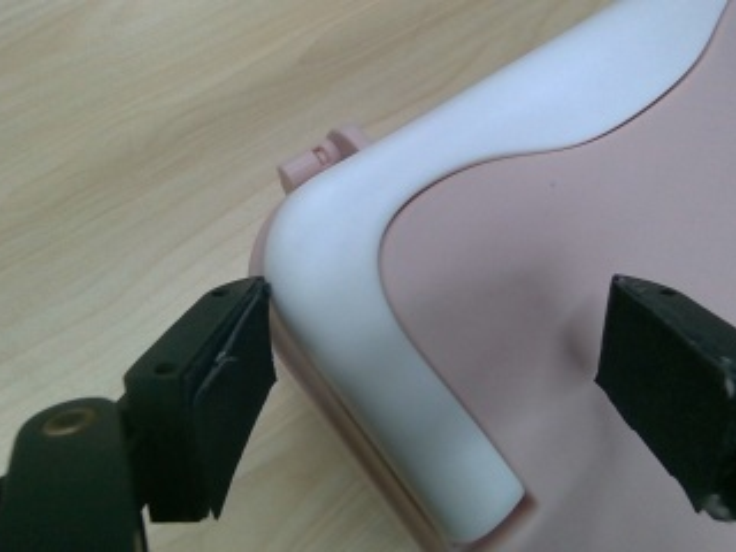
Estimate the distance between the camera and the point at <470, 258>. Answer in a sentence.
=> The depth of the point at <470, 258> is 11.5 centimetres.
Distance of the point at <148, 81> from the lens? Answer in a sentence.
=> The distance from the camera to the point at <148, 81> is 25.9 centimetres.
Okay, the point at <718, 120> versus the point at <106, 127>: which one's closer to the camera? Answer in a sentence.
=> Weighing the point at <718, 120> against the point at <106, 127> for camera distance, the nearer is the point at <718, 120>.
Can you tell how far the point at <514, 242> is from the camera? Answer in a sentence.
=> From where the picture was taken, the point at <514, 242> is about 11.8 centimetres away.
depth of the point at <8, 37>
Answer in a sentence.
=> The point at <8, 37> is at a depth of 24.9 centimetres.
depth from camera for the point at <405, 277>
Answer in a sentence.
=> The range from the camera to the point at <405, 277> is 11.0 centimetres.
Using depth, how far is the point at <405, 277> from the point at <718, 120>? Answer in a sentence.
=> In the real scene, the point at <405, 277> and the point at <718, 120> are separated by 9.2 centimetres, point to point.
